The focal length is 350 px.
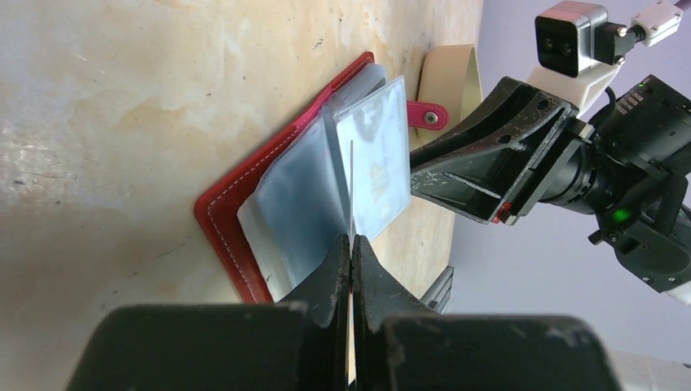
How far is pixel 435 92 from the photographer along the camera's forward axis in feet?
1.070

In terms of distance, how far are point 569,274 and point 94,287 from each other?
0.802 meters

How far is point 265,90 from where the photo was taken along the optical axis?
0.141 meters

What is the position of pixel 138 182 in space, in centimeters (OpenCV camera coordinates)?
(-6.0, -0.4, 9.8)

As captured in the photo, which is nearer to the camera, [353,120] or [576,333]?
[576,333]

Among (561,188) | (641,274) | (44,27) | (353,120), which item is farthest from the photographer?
(641,274)

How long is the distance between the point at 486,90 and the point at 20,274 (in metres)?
0.815

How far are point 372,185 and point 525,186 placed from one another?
0.133m

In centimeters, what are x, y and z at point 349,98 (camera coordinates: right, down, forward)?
(-0.1, -5.0, 18.1)

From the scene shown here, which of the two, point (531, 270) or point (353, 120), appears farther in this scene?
point (531, 270)

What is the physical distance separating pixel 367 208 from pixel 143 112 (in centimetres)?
13.0

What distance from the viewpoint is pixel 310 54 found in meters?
0.167

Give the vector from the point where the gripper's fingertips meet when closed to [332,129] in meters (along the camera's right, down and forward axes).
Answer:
(-0.009, -0.051, 0.019)

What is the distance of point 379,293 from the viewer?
3.29 inches

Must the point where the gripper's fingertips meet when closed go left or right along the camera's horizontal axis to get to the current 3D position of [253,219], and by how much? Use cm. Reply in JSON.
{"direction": "left", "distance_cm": 3.8}

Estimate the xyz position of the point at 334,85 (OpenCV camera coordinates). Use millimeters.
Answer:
(-9, -59, 188)

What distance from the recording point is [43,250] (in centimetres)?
7.9

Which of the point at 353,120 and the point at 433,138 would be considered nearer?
the point at 353,120

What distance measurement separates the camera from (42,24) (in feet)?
0.242

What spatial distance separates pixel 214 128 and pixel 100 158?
3.9cm

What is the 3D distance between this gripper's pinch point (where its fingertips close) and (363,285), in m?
0.060

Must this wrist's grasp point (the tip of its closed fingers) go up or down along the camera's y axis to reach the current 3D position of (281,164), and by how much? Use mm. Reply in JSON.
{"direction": "up", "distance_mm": 32}

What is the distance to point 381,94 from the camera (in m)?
0.180

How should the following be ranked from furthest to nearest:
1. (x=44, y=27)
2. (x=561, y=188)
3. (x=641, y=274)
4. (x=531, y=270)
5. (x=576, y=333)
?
(x=531, y=270) > (x=641, y=274) > (x=561, y=188) > (x=44, y=27) > (x=576, y=333)

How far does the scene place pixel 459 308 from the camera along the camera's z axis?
80.1 cm

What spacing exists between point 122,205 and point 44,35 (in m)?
0.042

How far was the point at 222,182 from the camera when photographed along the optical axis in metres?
0.125
